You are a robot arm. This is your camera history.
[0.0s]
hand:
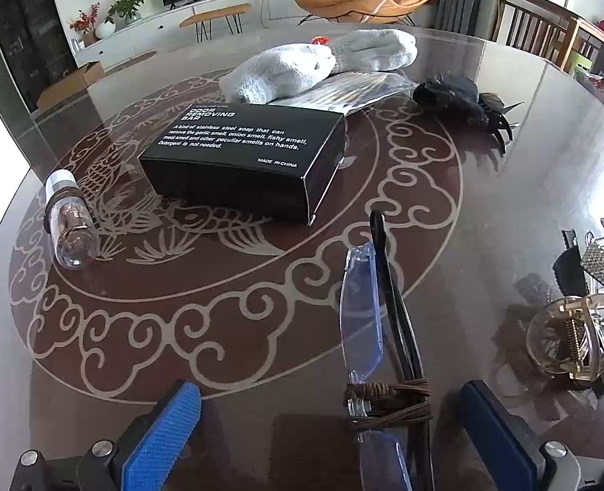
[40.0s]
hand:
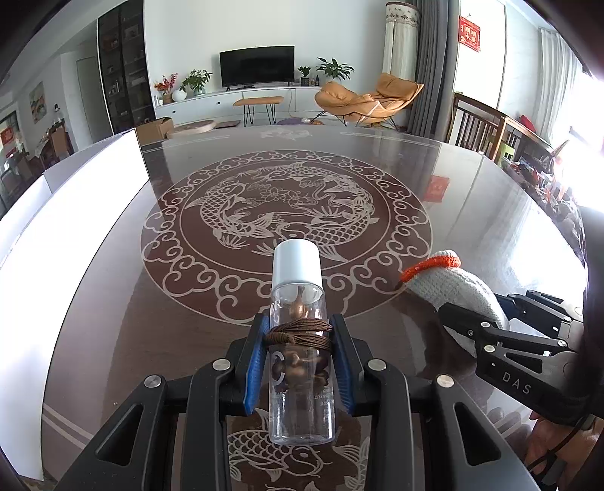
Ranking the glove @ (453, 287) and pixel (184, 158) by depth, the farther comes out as pixel (184, 158).
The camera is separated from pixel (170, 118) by 83.0 inches.
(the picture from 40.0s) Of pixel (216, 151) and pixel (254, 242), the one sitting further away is pixel (216, 151).
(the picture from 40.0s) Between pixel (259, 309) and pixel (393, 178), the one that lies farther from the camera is pixel (393, 178).
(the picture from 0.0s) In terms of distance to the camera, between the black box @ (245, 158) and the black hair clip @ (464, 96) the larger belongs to the black hair clip.
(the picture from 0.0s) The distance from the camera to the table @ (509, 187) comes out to 6.4 inches.
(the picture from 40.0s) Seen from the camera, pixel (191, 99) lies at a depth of 80.9 inches.
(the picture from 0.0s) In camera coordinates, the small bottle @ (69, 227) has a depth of 5.3 inches.
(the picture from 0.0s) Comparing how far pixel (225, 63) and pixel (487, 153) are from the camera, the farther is pixel (225, 63).
